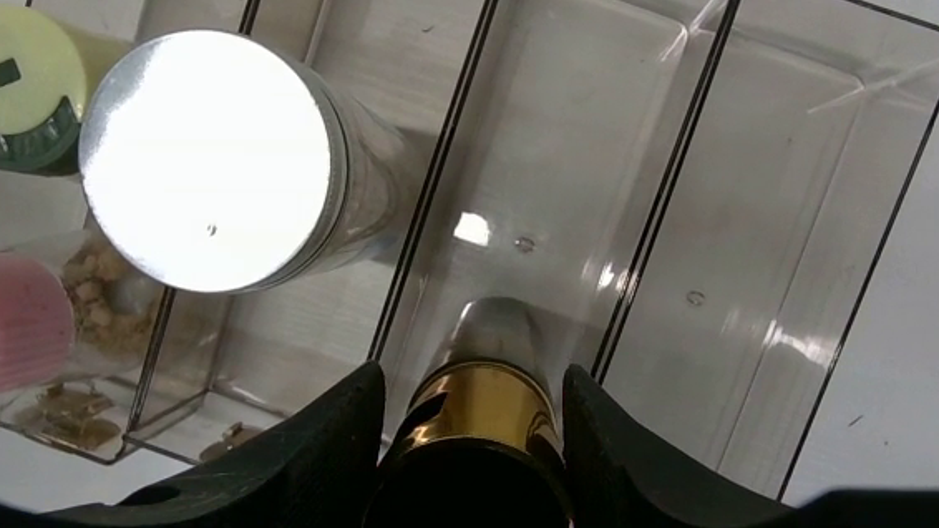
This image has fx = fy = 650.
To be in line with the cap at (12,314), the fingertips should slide 0.14 meters to the left.
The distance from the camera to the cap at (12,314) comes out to 0.20 meters.
